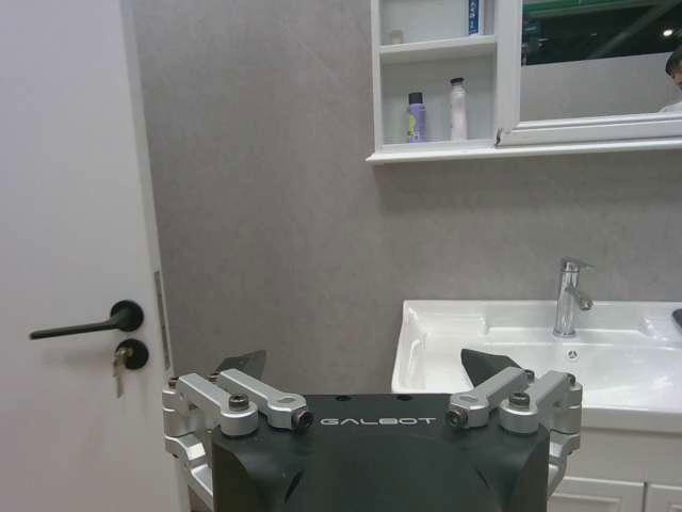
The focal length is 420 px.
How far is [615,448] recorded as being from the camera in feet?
2.19

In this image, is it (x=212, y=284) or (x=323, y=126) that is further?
(x=212, y=284)

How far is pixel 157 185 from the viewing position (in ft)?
3.86

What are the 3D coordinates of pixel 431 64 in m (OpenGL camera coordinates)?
(0.220, 0.488, -1.039)

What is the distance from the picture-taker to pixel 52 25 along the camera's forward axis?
0.60 m

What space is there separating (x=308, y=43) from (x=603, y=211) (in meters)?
0.86

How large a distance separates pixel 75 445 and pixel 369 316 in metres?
0.73

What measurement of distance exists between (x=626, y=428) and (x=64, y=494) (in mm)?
956

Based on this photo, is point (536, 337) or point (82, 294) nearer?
point (82, 294)

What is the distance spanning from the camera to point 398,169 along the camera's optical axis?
1.10m

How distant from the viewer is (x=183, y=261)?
49.59 inches

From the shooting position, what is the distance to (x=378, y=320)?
1181 mm

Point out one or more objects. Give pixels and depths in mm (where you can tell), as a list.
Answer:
- washbasin (510, 352)
- door (76, 268): 668 mm

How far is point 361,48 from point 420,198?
1.343 feet

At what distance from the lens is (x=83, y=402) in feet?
2.33

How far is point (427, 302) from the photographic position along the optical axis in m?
1.13

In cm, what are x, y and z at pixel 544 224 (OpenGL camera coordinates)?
(51.0, 9.3, -106.0)
